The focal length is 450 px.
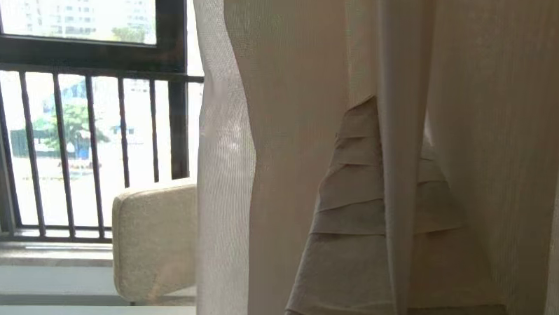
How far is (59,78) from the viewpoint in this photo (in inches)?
75.30

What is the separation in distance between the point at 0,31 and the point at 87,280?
106.1 centimetres

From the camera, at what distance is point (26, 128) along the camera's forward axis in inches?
78.42

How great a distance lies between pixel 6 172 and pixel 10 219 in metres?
0.216

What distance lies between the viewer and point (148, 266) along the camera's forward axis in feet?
5.204

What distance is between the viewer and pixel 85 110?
195.0 cm

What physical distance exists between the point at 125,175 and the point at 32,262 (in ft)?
1.645

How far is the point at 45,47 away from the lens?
1.881 m

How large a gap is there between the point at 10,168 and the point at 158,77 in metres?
0.730

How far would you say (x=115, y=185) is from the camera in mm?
2054

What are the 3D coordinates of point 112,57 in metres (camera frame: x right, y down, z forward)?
(-0.647, -0.393, 1.888)

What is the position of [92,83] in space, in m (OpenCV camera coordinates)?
(-0.727, -0.295, 1.910)

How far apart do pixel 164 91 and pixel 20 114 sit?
57.6 centimetres

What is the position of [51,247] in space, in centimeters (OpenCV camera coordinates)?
(-93.3, 37.1, 206.3)

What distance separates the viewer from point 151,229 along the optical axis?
5.125ft

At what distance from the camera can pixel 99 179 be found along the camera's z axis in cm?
205.8

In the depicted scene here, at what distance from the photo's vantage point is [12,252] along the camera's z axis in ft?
6.710

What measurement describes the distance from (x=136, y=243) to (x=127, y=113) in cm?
62.5
